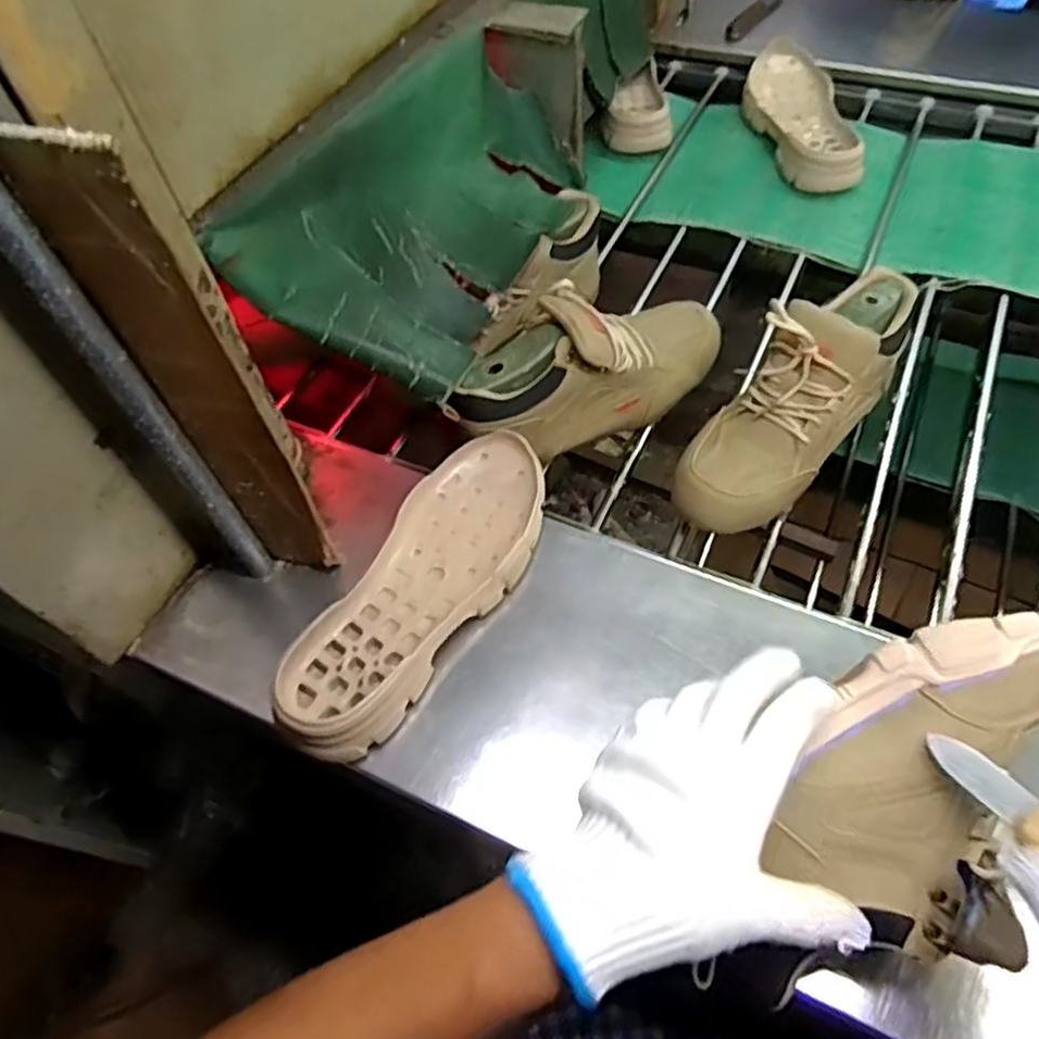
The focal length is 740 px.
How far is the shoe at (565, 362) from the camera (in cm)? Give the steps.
Opposite edges: (538, 459), (704, 307)
Real span across the line of sight ≈ 20.0 cm
Span in pixels = sqrt((704 - 538)^2 + (459 - 307)^2) = 225 px
Distance from the camera = focal length * real span / span in pixels = 740 * 20.0 / 225 = 65.8 cm
